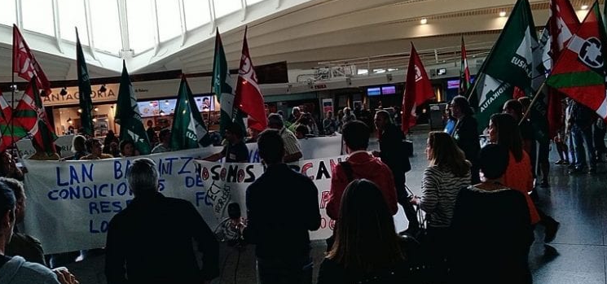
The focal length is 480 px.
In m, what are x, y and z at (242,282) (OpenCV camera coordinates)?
(-0.66, 1.53, 5.18)

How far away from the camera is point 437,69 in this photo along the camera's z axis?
2678 centimetres

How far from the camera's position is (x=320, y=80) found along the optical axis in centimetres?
2884

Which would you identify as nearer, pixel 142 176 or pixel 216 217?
pixel 142 176

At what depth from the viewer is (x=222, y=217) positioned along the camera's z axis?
603cm

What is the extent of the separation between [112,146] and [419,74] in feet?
19.7

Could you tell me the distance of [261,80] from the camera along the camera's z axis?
2659 centimetres

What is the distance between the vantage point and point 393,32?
24010 mm

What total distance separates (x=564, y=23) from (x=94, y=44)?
25659 mm

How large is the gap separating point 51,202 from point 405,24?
20728 mm

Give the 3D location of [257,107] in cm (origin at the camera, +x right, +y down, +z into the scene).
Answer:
(-66, -51, 692)

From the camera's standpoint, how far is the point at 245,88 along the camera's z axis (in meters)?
6.86

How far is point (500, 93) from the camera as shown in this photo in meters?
5.19

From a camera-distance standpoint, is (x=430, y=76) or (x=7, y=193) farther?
(x=430, y=76)

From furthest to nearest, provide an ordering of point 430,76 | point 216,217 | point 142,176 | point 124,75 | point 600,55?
point 430,76, point 124,75, point 216,217, point 600,55, point 142,176

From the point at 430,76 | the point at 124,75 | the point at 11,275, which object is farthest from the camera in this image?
the point at 430,76

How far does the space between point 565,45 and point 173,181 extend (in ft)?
16.2

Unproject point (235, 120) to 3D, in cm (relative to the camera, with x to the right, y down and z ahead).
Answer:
(-101, -32, 710)

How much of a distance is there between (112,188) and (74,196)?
47 cm

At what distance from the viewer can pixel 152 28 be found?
88.0ft

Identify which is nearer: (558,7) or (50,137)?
(558,7)

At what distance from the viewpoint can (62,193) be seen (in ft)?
19.9

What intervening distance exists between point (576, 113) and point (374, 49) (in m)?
17.2
